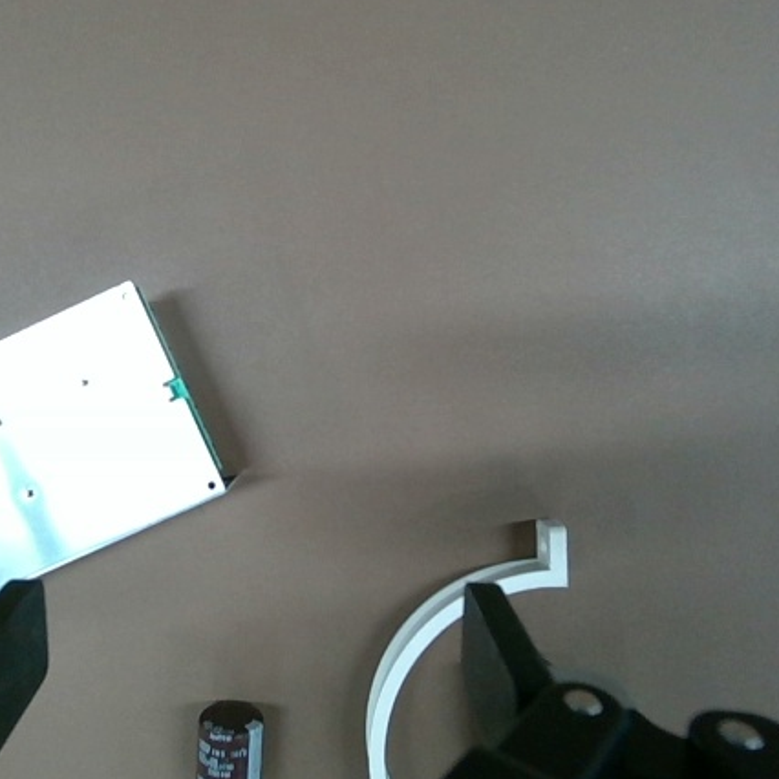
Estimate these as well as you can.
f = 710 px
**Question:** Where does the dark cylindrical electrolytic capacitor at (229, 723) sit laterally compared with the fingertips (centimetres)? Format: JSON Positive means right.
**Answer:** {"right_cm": -2.1}

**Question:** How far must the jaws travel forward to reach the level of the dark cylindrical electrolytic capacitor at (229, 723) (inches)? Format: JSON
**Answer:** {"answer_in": 5.6}

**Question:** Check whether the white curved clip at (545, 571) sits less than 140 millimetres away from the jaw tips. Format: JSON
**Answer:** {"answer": false}

